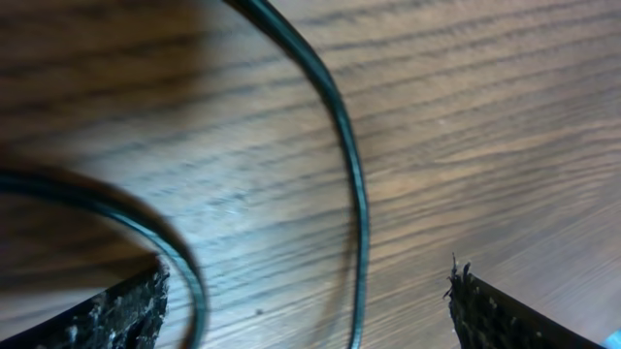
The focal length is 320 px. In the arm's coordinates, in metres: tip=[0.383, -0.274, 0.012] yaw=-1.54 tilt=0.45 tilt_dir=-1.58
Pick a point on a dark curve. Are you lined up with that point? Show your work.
Dark curve: at (20, 182)
Going straight down, the gripper lands at: (283, 245)
Gap right in the image ≈ -0.062 m
Gap up in the image ≈ 0.040 m
Image right, in the arm's axes = (cos(yaw), sin(yaw)) = (cos(-1.54), sin(-1.54)) = (0.031, -1.000)
Image up, in the arm's axes = (-sin(yaw), cos(yaw)) = (1.000, 0.031)
Move = gap right * image right + gap up * image up = -0.062 * (0.031, -1.000) + 0.040 * (1.000, 0.031) = (0.038, 0.063) m
Goal = tip + move = (0.383, -0.274) + (0.038, 0.063) = (0.421, -0.211) m
Distance to move = sqrt(0.038^2 + 0.063^2) = 0.074 m
Lined up (within 0.02 m)? 0.074 >= 0.02, so no
